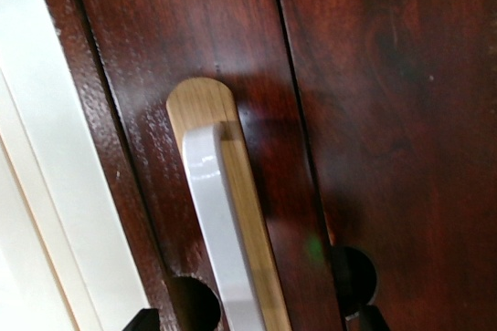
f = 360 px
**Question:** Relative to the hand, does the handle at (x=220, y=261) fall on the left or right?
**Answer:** left

